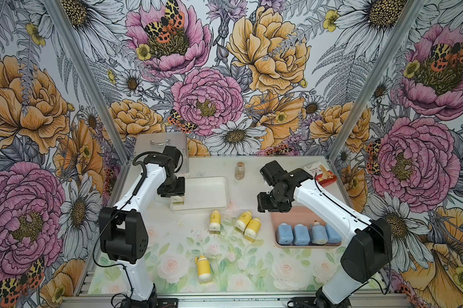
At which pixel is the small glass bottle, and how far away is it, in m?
(239, 172), 1.127 m
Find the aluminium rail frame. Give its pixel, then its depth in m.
(406, 307), 0.783 m
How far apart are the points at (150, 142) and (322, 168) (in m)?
0.896
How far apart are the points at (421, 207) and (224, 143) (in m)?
0.862
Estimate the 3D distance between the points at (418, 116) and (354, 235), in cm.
57.7
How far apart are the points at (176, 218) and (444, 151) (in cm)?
97.2
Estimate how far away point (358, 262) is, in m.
0.461
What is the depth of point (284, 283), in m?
0.814
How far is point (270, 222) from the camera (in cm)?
98.6
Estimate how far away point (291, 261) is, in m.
0.879
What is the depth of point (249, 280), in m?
0.821
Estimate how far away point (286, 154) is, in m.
1.279
